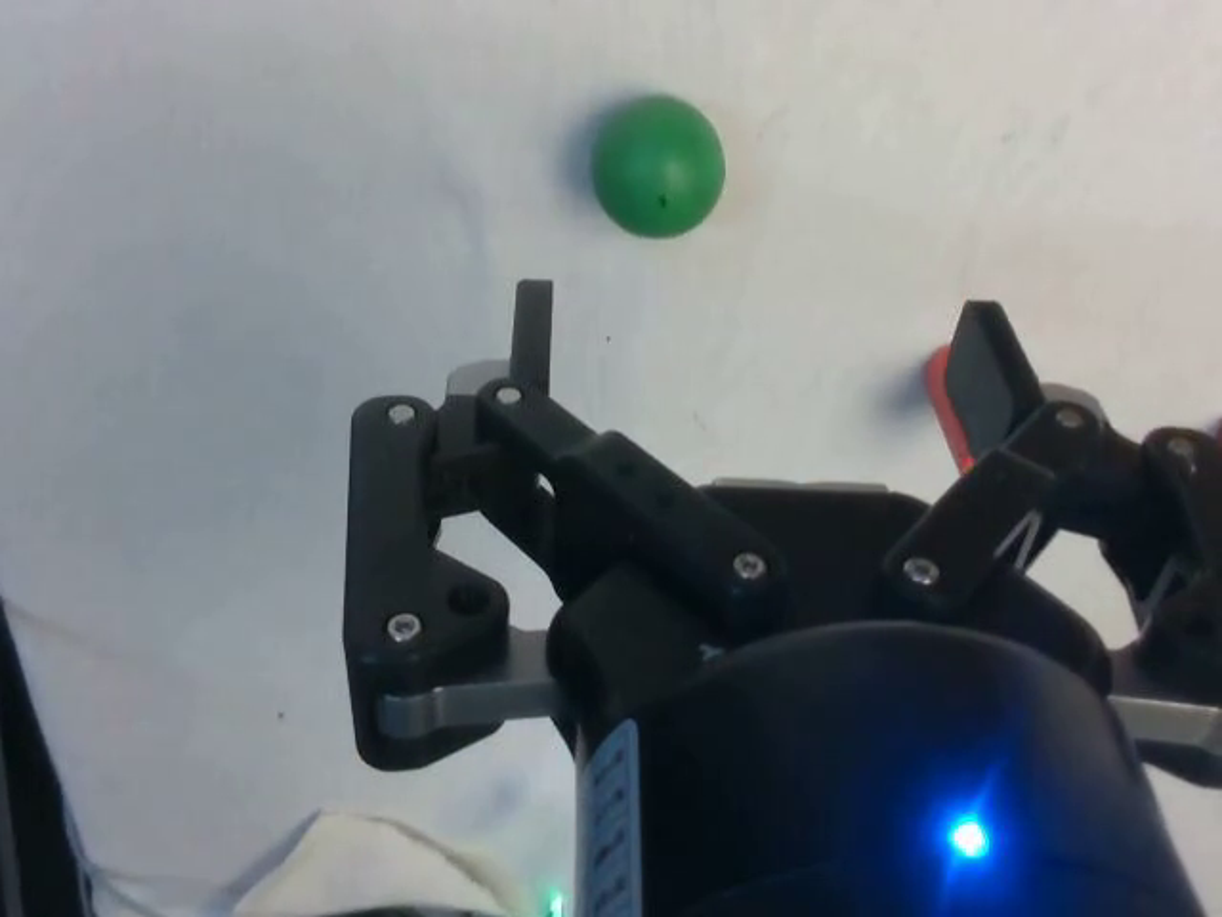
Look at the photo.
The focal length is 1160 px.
Give your best guess for how wide the green ball seen at x=659, y=167 is. Answer: About 0.043 m.
